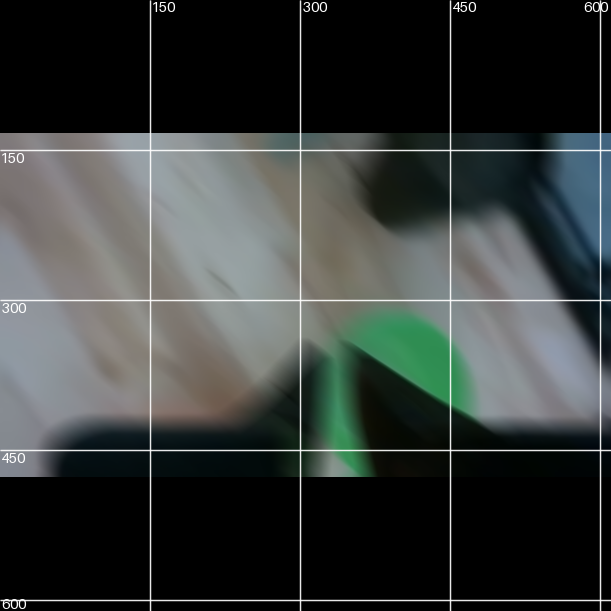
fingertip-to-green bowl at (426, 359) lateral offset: right 0.085m
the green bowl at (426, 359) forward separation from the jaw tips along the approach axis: 0.125m
